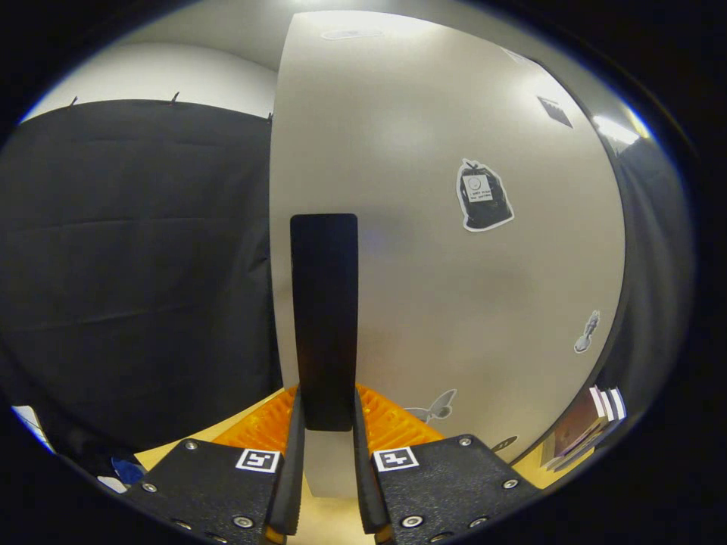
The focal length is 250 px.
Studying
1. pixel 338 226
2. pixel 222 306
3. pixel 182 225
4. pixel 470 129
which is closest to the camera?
pixel 338 226

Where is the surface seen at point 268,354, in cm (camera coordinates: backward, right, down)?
(-118.0, -49.5, 50.1)

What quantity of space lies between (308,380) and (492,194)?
0.552ft

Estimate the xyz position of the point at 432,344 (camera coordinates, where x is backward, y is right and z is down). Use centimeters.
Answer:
(-15.2, 4.6, 5.3)

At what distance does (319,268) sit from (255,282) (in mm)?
1156

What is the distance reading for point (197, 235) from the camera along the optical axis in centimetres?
85.6

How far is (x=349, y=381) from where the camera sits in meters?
0.12

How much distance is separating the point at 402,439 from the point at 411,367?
79 mm

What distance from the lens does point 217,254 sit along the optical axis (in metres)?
1.00

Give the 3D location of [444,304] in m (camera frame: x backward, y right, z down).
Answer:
(-0.150, 0.052, 0.023)

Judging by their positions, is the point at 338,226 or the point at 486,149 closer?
the point at 338,226

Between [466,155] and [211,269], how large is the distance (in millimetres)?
1128

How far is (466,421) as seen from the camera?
15.8cm

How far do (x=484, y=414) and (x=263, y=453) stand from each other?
0.18 meters

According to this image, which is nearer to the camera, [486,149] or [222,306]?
[486,149]

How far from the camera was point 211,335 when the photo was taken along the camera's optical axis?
3.062 ft

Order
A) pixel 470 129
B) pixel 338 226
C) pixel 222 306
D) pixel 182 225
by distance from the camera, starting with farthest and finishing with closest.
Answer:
pixel 222 306 > pixel 182 225 > pixel 470 129 > pixel 338 226

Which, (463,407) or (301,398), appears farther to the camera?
(463,407)

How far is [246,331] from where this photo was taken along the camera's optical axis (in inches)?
43.18

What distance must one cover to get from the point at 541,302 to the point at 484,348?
0.191ft

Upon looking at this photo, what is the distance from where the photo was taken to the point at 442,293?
149mm

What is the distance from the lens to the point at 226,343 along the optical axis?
1.00 metres

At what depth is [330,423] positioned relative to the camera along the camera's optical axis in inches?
4.55
